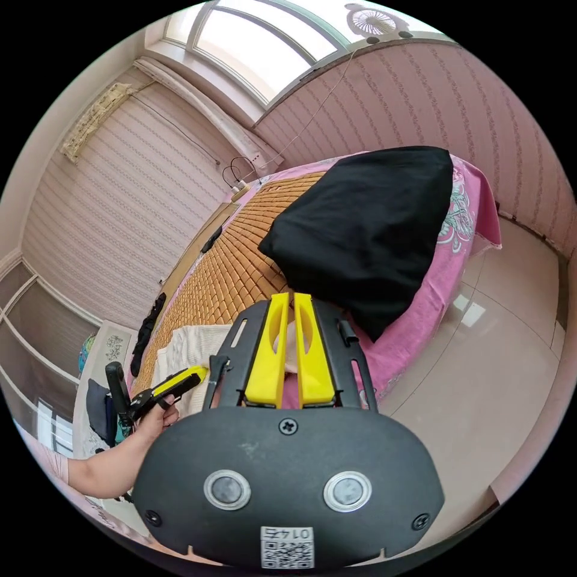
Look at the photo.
Of point <374, 415> and point <325, 248>, the more distant from the viewpoint is point <325, 248>.
Of point <336, 149> and point <198, 301>, the more distant from the viewpoint is point <336, 149>.
Of point <308, 419> and point <329, 180>, the more distant from the viewpoint is point <329, 180>.
Point <322, 368> and point <374, 415> are 0.030m apart.
The camera sees point <322, 368> at a depth of 0.068m.
distance from point <336, 149> to point <308, 419> is roughly 1.455m
